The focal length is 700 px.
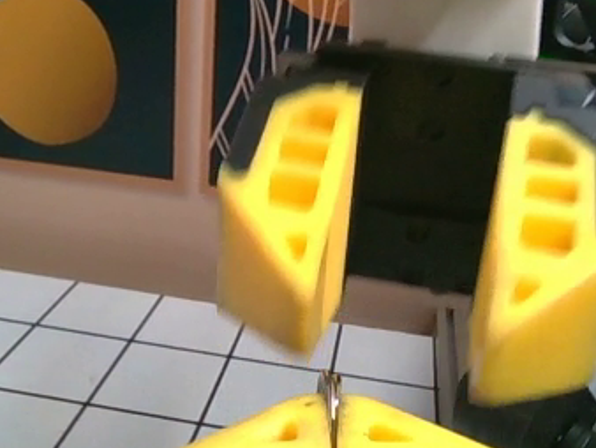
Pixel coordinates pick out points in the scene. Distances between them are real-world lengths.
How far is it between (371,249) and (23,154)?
2.367 feet

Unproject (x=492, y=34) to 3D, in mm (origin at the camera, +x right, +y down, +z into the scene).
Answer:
(51, -50, 180)

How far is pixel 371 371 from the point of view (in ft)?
2.249

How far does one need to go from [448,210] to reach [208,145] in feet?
2.017

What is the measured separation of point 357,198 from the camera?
0.651ft

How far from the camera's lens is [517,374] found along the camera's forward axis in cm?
12.2

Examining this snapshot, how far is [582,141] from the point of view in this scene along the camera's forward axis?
150 millimetres

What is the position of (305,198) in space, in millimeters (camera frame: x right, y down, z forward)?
(2, -5, 145)

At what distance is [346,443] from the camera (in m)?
0.078

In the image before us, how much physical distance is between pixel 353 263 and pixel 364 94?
0.185 feet

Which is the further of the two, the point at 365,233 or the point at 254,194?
the point at 365,233

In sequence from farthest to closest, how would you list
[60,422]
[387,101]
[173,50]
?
[173,50]
[60,422]
[387,101]

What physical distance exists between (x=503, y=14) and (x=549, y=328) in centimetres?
9.1

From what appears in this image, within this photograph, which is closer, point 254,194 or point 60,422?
point 254,194

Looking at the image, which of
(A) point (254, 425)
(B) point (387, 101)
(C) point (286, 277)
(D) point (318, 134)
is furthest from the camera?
(B) point (387, 101)

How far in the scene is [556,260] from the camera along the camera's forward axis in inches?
4.98

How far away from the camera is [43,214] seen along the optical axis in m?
0.849

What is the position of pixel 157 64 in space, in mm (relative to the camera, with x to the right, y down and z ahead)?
(-154, -176, 761)

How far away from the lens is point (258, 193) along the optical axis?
139mm

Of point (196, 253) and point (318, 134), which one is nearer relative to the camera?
point (318, 134)

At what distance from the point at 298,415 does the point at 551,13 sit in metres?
0.233

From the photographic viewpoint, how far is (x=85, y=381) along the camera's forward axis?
0.638 meters

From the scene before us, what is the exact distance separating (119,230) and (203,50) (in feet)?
0.795
